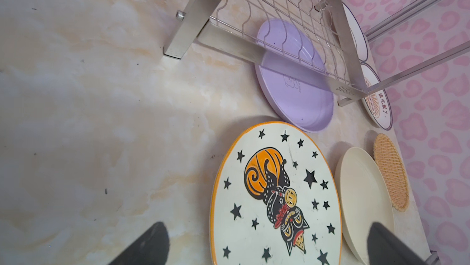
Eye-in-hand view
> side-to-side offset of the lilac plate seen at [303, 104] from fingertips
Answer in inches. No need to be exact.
Right: 3 inches.
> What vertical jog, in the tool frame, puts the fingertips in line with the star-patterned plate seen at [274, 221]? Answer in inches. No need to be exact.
Down: 5 inches.
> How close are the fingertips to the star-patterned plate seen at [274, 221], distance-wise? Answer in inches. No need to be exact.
Approx. 7 inches.
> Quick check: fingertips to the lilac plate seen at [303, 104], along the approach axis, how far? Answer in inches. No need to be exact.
Approx. 11 inches.
